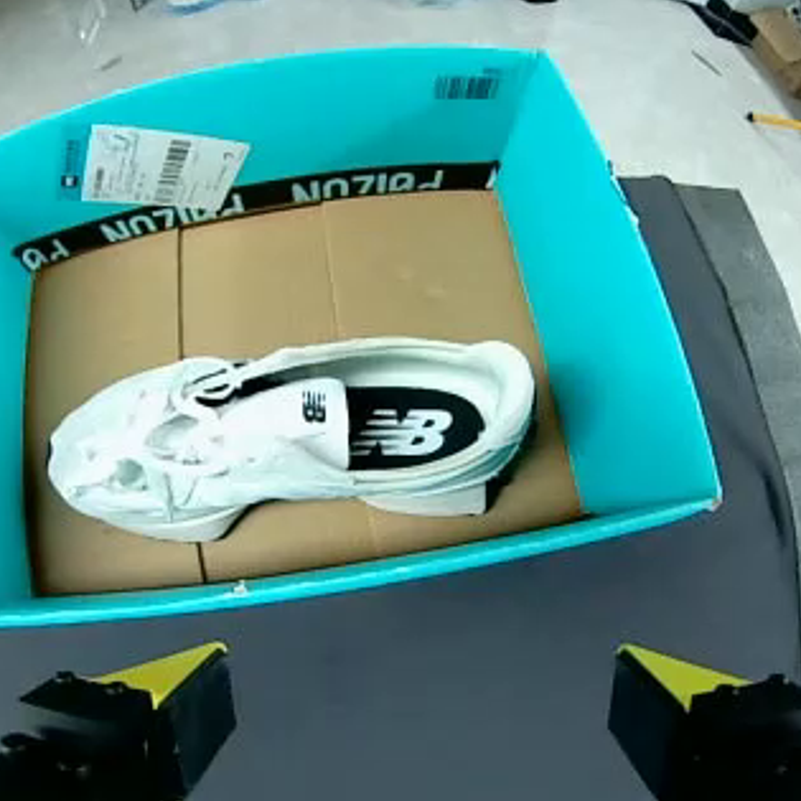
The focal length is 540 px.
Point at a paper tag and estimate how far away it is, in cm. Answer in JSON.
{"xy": [136, 164], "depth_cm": 27.5}
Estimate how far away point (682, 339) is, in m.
0.395
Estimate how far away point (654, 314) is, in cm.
22.5
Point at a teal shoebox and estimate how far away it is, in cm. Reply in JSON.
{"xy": [390, 120], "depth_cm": 29.9}
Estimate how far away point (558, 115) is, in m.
0.259
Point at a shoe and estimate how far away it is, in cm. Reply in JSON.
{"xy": [400, 425], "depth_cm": 30.3}
